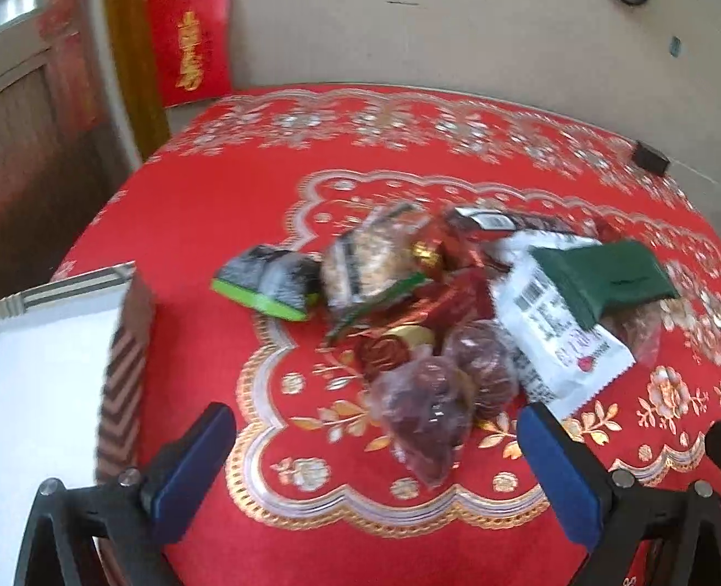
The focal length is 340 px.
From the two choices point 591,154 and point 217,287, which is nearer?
point 217,287

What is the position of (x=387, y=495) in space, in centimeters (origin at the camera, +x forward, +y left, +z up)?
(13.1, -1.2, -9.1)

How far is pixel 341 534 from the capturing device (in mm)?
119

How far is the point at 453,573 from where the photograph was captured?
106 mm

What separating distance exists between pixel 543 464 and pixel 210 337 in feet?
0.582

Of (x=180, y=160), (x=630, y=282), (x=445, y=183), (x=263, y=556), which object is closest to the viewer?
(x=263, y=556)

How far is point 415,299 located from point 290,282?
2.55 inches

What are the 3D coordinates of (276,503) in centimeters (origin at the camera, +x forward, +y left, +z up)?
(12.7, 3.9, -9.4)

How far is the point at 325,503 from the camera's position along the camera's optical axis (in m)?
0.128

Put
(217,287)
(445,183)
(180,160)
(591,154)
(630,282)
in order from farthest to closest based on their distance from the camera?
(591,154) > (180,160) > (445,183) > (217,287) > (630,282)

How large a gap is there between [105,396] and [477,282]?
0.198 metres

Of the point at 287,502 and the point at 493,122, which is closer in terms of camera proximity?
the point at 287,502

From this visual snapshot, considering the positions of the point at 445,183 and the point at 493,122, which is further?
the point at 493,122

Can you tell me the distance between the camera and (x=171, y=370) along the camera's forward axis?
168 millimetres

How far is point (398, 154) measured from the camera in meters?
0.321

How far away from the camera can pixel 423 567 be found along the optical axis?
10.9 cm

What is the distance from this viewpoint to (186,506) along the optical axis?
0.067 metres

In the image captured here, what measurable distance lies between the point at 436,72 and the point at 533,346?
0.532 m

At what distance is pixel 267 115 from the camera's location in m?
0.401

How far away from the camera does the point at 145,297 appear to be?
0.169 metres

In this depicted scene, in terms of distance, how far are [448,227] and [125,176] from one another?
0.643 m

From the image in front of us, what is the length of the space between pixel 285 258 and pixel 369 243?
4.7cm

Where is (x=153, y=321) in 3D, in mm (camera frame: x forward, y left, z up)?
(182, 130, -17)
